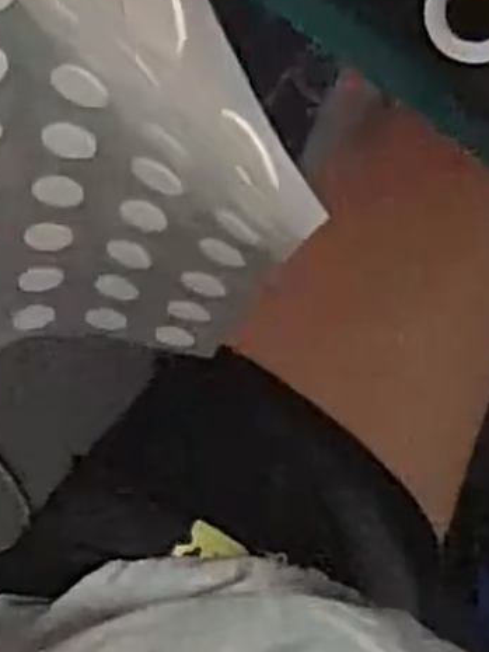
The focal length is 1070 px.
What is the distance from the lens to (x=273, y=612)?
0.386 metres

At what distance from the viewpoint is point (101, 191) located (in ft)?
1.225

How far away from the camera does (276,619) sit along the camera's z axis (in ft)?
1.241

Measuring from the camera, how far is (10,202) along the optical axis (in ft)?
1.225

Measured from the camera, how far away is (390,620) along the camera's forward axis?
1.417 feet

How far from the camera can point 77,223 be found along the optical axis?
0.391m

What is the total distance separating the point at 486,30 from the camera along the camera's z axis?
30.9 centimetres

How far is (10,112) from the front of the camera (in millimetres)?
337
